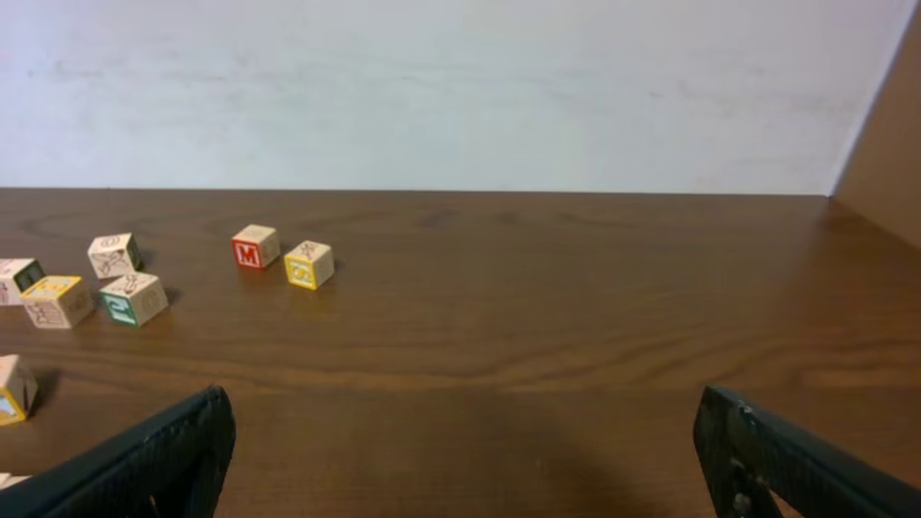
Which side would I find the cube seen at (x=133, y=295) on relative to my fingers, left or right?
1. left
2. right
Answer: 1. left
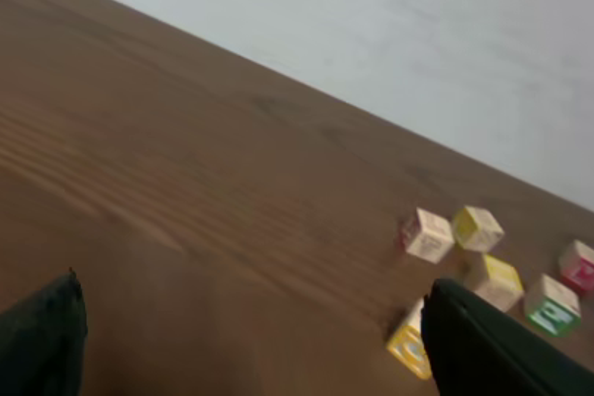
Which side would I find the green-marked cube seen at (x=553, y=313) on relative to my fingers, left or right?
1. right
2. left
Answer: 1. right
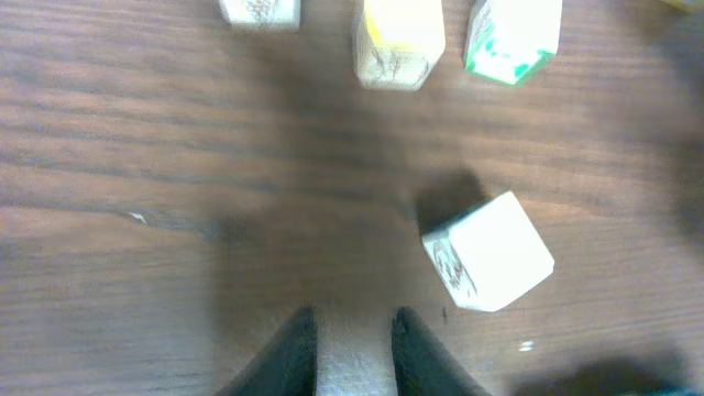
Which side would I find the green-marked cube seen at (x=514, y=25) on relative to my fingers, left or right?
1. left
2. right
Answer: 2. right
